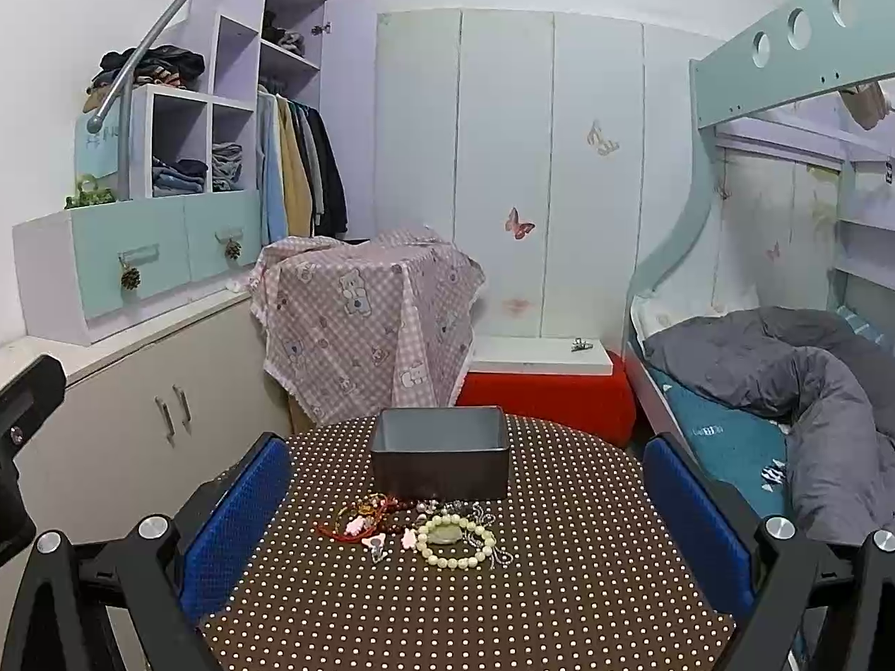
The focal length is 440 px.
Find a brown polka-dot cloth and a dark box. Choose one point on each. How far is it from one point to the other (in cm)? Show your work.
Brown polka-dot cloth: at (574, 652), depth: about 25.0 cm
Dark box: at (445, 455), depth: about 42.4 cm
Difference in the image plane: about 15.4 cm
Depth difference = 42.4 - 25.0 = 17.4 cm
Distance = sqrt(difference in the image plane^2 + depth difference^2) = sqrt(15.4^2 + 17.4^2) = 23.2 cm
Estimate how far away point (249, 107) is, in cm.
119.1
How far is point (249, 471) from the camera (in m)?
0.089
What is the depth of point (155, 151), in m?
1.014
